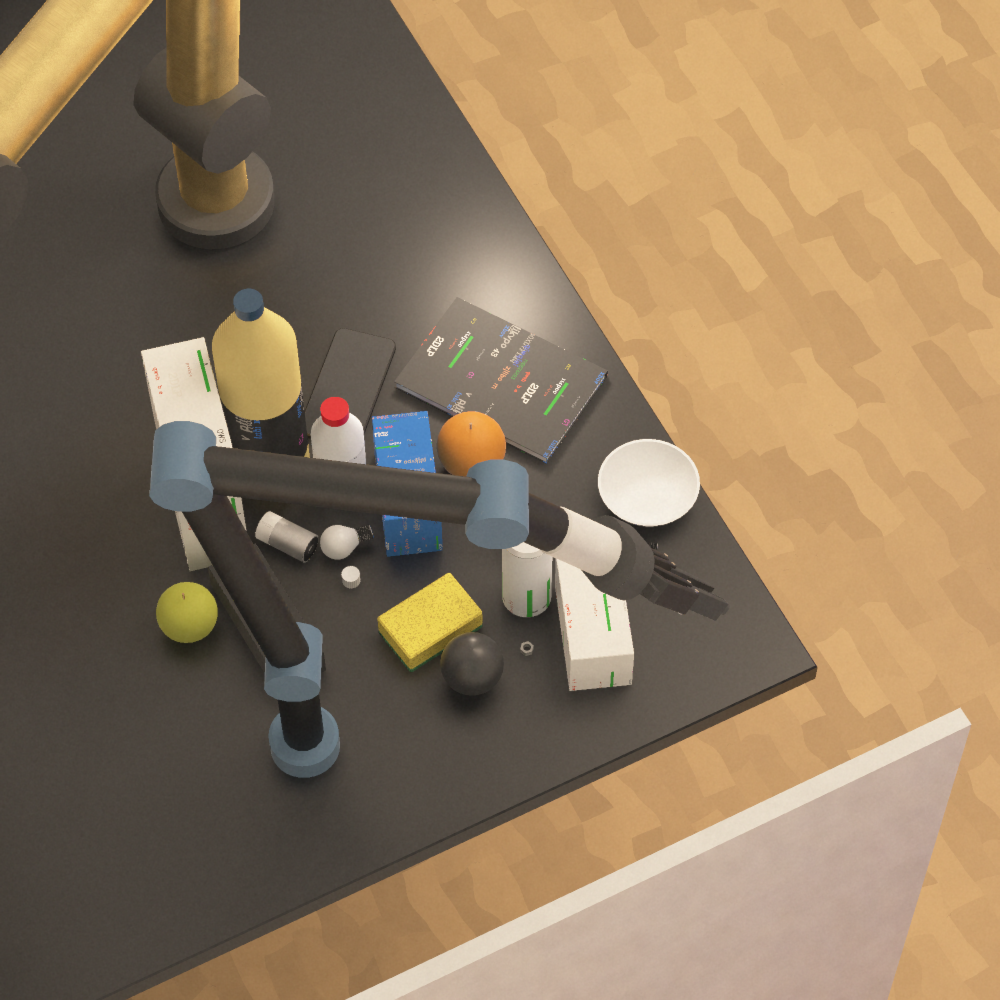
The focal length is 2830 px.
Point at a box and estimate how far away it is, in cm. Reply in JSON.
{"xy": [592, 632], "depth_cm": 295.4}
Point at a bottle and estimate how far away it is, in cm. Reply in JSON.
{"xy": [260, 379], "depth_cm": 292.7}
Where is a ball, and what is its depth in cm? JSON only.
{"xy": [472, 663], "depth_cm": 294.3}
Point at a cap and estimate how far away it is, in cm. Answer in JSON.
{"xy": [350, 577], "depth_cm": 305.4}
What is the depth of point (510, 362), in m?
3.201
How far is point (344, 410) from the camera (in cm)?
299.6
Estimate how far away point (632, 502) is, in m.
3.114
